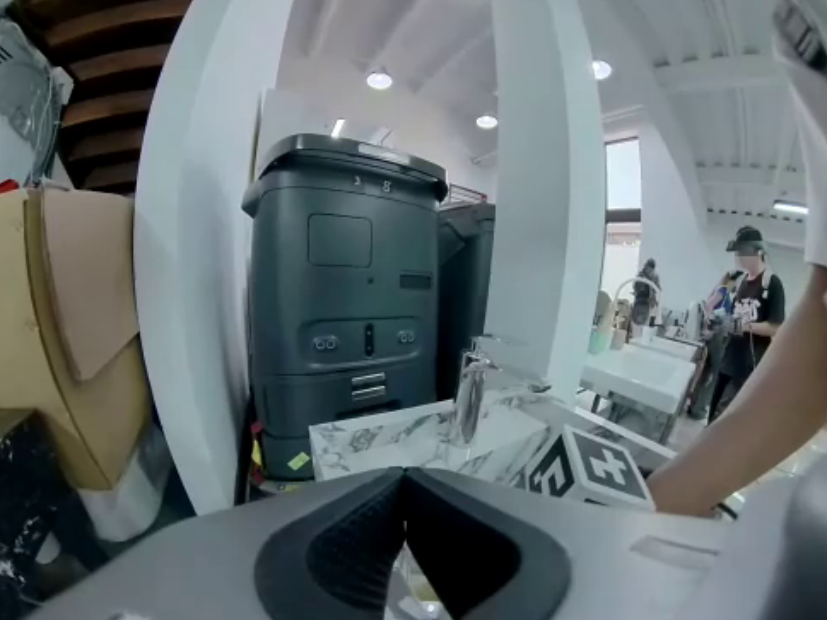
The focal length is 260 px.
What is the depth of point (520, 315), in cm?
64.2
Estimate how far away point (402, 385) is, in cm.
77.4
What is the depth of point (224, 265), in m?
0.76
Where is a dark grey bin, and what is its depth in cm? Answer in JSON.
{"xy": [356, 287], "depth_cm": 62.6}
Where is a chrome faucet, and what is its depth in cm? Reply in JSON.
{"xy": [469, 400], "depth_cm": 36.9}
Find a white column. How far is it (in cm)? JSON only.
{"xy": [540, 168], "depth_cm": 52.0}
